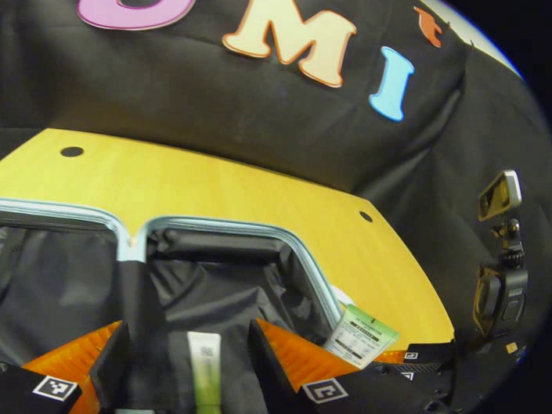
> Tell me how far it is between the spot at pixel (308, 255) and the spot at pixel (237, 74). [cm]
47.2
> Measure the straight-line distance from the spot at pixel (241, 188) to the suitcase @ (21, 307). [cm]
49.2
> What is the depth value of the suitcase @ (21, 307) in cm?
11.4
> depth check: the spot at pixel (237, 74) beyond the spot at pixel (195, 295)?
Yes.
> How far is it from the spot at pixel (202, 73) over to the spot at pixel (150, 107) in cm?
15.4
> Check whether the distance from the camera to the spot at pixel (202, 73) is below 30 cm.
No.
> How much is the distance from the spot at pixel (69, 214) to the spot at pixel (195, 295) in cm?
18.2
